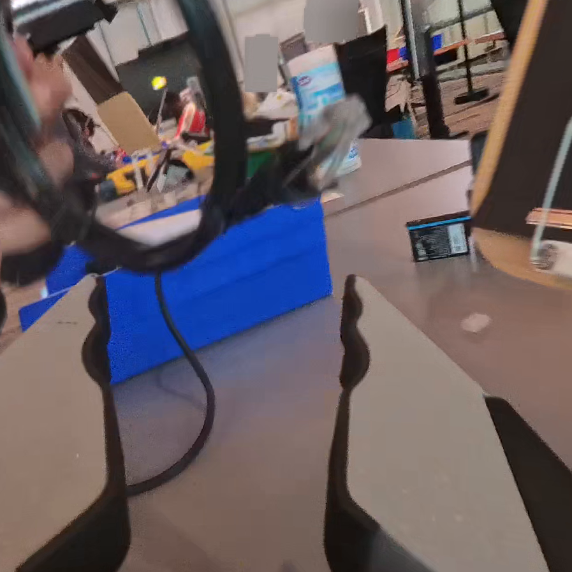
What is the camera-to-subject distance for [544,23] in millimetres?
291

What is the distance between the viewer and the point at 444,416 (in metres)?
0.088

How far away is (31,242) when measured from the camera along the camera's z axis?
0.253m

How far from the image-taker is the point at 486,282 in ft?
1.459

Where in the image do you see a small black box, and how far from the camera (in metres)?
(440, 236), 0.505 metres

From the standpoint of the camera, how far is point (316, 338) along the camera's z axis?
0.433 m

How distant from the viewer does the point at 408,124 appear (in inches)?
134.87

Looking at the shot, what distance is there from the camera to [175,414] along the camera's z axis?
381mm

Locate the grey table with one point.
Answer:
(426, 326)

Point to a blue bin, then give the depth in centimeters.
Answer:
(245, 263), 46.3 centimeters

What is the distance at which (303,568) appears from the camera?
0.229 m
